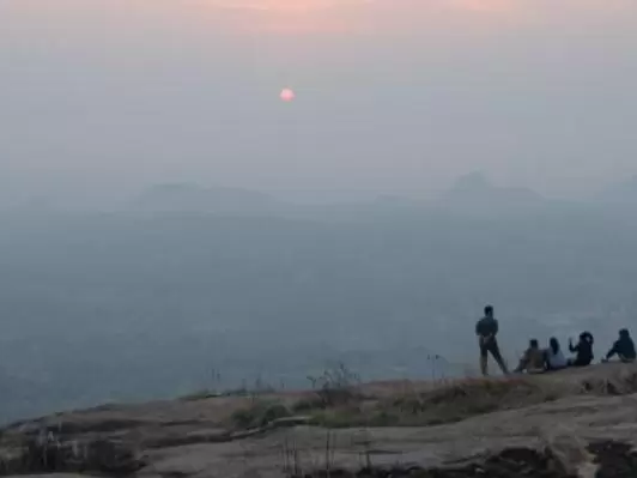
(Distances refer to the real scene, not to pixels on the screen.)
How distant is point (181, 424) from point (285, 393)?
152 inches

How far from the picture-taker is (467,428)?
461 inches

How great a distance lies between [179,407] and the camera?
18.5 metres

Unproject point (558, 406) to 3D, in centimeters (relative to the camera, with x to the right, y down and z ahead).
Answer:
(277, 194, 1276)

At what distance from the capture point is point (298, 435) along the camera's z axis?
11673 mm

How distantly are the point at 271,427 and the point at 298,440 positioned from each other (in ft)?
5.72

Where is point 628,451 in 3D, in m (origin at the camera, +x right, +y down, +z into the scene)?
(2.61, 1.79, 9.34)

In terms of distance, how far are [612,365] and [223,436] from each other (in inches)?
398

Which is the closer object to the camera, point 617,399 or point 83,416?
point 617,399

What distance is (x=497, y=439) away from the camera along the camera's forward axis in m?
10.3

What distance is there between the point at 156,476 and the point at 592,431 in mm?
4056

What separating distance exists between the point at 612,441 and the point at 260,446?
3.57m

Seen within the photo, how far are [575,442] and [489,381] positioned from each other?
6.01 meters

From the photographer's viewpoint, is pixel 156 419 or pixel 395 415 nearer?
pixel 395 415

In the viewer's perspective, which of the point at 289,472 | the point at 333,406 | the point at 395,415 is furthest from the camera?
the point at 333,406

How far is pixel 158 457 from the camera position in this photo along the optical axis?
11.0 meters

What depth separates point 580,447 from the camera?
30.8 feet

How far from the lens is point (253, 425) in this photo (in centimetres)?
1356

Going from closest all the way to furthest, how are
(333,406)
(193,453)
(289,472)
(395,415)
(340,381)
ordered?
1. (289,472)
2. (193,453)
3. (395,415)
4. (333,406)
5. (340,381)

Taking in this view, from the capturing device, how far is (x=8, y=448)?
12.5 m

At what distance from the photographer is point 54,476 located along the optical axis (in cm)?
985

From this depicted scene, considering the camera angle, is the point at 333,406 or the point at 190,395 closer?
the point at 333,406

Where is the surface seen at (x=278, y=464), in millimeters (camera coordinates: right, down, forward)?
(-360, 2008, 9751)
